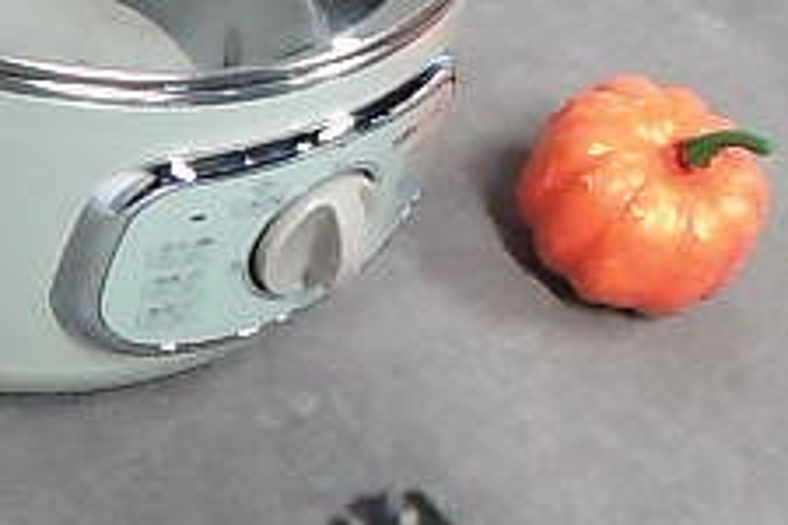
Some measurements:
Which should you avoid if you want the smaller object, the round knob at pixel column 313, row 243 or the pumpkin at pixel column 639, row 187?
the pumpkin
If the pumpkin at pixel column 639, row 187 and the round knob at pixel column 313, row 243 swapped places, would the pumpkin at pixel column 639, row 187 end up farther left in the picture?
yes
Would it be false to say the pumpkin at pixel column 639, row 187 is to the right of the round knob at pixel column 313, row 243 from the camera's view?
no
Claim one: the round knob at pixel column 313, row 243 is longer than the pumpkin at pixel column 639, row 187. Claim two: the round knob at pixel column 313, row 243 is shorter than the pumpkin at pixel column 639, row 187. Which one can be rejected, claim two or claim one?
claim one
